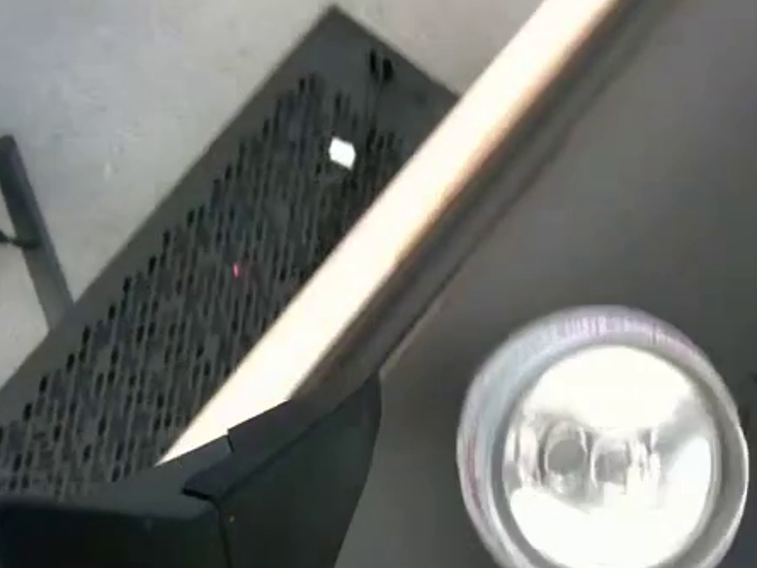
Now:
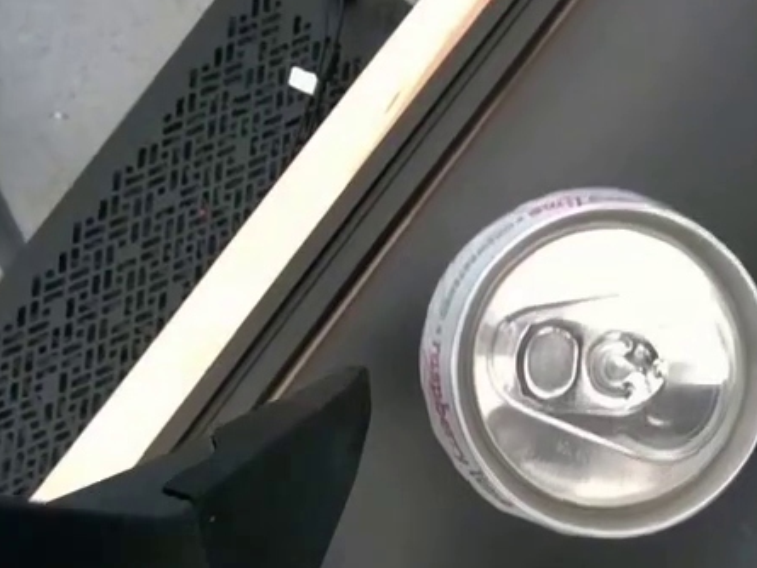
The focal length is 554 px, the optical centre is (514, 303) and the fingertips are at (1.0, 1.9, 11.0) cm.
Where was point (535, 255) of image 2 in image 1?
[554, 371]
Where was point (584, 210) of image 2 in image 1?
[601, 330]
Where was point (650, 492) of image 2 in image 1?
[651, 566]
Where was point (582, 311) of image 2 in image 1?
[591, 416]
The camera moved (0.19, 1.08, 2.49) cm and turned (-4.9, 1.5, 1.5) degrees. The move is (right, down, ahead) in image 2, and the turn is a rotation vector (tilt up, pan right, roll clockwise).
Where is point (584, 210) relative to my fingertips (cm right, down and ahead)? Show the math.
In image 1: (601, 330)
Lens distortion: small
Without the rotation = (601, 330) rotated by (4.9, -1.5, -1.5) degrees = (586, 280)
Disparity in y = 280 - 210 = 70 px
Pixels from centre = 280 - 303 = -23 px
Depth = (focal length · move down - pixels from centre · move ahead) / disparity = (554 · 1.08 - (-23) · 2.49) / 70 = (598.32 - (-57.27)) / 70 = 655.59 / 70 = 9.4 cm
Right of the camera = (x - centre x) · depth / focal length = (584 - 514) · 9.4 / 554 = 1.2 cm
Down from the camera = (y - centre y) · depth / focal length = (210 - 303) · 9.4 / 554 = -1.6 cm
From the fingertips = (right, down, depth) - fingertips = (1.2, -1.6, 9.4) - (1.0, 1.9, 11.0) = (0.2, -3.5, -1.6) cm
Is that point where the fingertips would close? no
